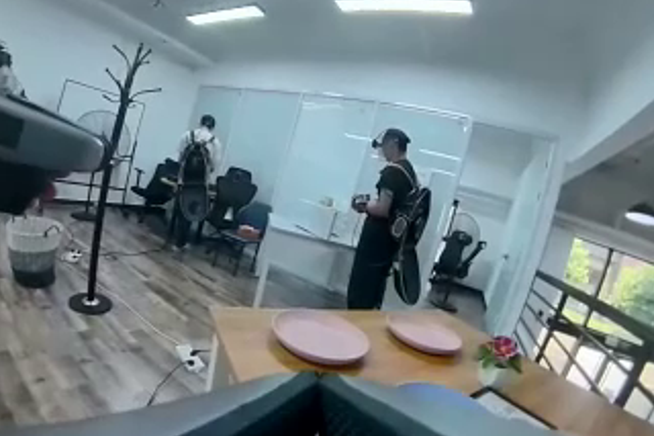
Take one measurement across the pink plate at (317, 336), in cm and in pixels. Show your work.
Real size ≈ 24.5 cm
Edge pixels: (273, 321), (366, 352)
Size in the image = √((366 − 273)² + (352 − 321)²) = 98 px
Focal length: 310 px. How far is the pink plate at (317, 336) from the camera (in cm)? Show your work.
Depth = focal length × real size ÷ size in the image = 310 × 24.5 ÷ 98 = 77.5 cm
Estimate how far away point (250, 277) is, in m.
3.349
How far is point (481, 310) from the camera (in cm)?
451.1
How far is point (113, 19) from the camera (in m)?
3.305
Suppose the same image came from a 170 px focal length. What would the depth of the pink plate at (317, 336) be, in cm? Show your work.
Depth = focal length × real size ÷ size in the image = 170 × 24.5 ÷ 98 = 42.5 cm
